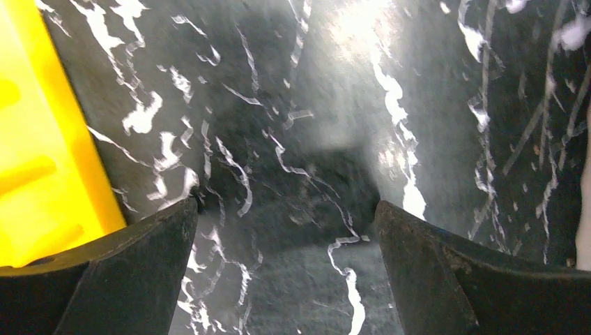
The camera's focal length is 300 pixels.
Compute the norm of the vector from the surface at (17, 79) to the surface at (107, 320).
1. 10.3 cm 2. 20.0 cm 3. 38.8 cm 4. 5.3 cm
1.

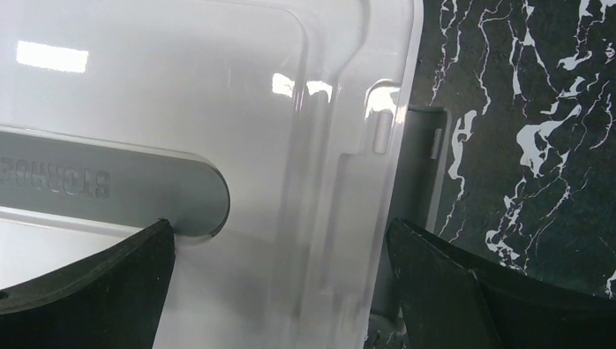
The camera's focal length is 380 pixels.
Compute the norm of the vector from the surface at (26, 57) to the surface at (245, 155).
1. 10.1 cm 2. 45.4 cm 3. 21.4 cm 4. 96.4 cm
1.

